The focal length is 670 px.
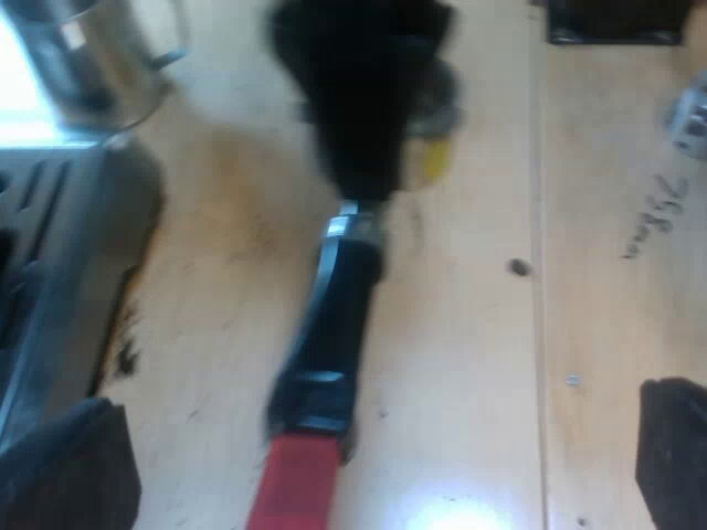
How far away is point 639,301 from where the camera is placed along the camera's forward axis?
0.373 m

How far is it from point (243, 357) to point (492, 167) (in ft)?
0.641

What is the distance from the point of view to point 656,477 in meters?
0.113

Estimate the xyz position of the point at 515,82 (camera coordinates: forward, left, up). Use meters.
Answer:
(0.461, -0.105, 0.137)

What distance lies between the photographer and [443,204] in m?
0.416

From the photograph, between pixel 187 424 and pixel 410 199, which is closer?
pixel 187 424

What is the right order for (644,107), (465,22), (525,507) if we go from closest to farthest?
(525,507) → (644,107) → (465,22)

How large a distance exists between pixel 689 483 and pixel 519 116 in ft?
1.229

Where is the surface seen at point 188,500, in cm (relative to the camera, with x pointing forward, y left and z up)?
(33.9, 8.8, -11.0)

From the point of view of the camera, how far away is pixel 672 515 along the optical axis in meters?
0.108

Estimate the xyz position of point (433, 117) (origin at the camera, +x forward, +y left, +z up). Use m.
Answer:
(0.451, -0.048, 0.111)

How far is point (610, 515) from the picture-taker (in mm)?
320

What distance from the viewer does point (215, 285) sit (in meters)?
0.400

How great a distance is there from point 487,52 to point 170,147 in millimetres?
231

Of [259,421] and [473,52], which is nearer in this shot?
[259,421]

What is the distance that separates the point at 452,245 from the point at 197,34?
266mm

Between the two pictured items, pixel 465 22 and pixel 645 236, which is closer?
pixel 645 236

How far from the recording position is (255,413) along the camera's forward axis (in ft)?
1.177

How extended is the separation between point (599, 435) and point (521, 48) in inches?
10.98

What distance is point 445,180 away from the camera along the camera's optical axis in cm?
42.5

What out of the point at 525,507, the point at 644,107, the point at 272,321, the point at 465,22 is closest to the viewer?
the point at 525,507

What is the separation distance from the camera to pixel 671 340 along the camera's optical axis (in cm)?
36.0

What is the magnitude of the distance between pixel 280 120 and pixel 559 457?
281 mm
